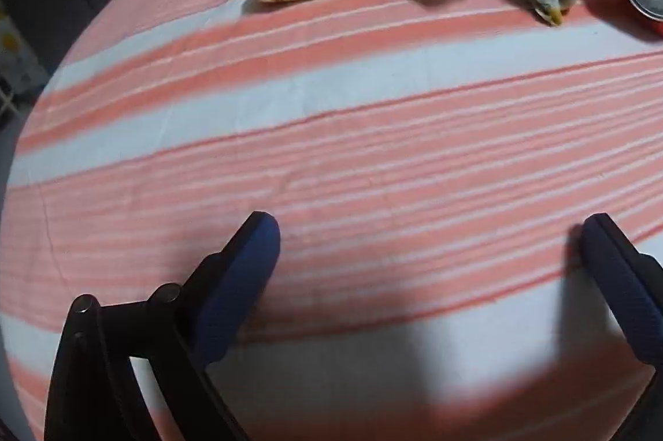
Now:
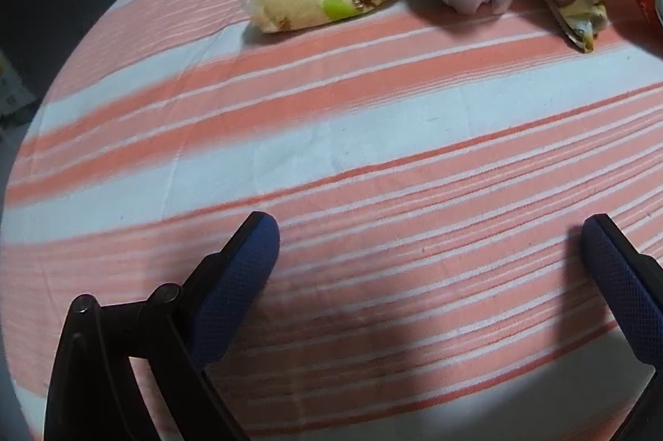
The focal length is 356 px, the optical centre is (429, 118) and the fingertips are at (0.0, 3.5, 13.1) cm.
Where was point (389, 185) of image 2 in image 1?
[349, 127]
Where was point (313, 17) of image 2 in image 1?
out of view
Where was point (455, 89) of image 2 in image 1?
[419, 51]
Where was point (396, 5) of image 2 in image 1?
out of view
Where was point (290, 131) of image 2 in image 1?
[272, 82]
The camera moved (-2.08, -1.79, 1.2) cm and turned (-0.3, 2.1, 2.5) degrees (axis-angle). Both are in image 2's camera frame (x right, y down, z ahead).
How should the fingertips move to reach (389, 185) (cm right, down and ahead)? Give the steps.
Same point in image 1: (349, 127)
Lens distortion: small
With the camera's turn undone = (349, 127) rotated by (0.3, -2.1, -2.5) degrees = (336, 129)
Shift in y = 129 - 185 = -56 px
Pixels from centre = 129 - 118 = 11 px
Depth = (focal length × move down - pixels from centre × move ahead) / shift = (356 × (-1.79) - 11 × 1.2) / (-56) = (-637.24 - 13.2) / (-56) = -650.44 / (-56) = 11.6 cm
Right of the camera = (x - centre x) × depth / focal length = (389 - 429) × 11.6 / 356 = -1.3 cm
Down from the camera = (y - centre y) × depth / focal length = (185 - 118) × 11.6 / 356 = 2.2 cm
Offset = (right, down, depth) - fingertips = (-1.3, 2.2, 11.6) - (0.0, 3.5, 13.1) = (-1.3, -1.3, -1.5) cm
Between the fingers? maybe
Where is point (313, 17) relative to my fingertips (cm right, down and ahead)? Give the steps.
Same point in image 1: out of view, so can't triangulate
Depth by eye ≈ 15.1 cm
Right of the camera ≈ -5.3 cm
Down from the camera ≈ -4.6 cm
Offset = (right, down, depth) - fingertips = (-5.3, -4.6, 15.1) - (0.0, 3.5, 13.1) = (-5.3, -8.1, 2.0) cm
Between the fingers? no
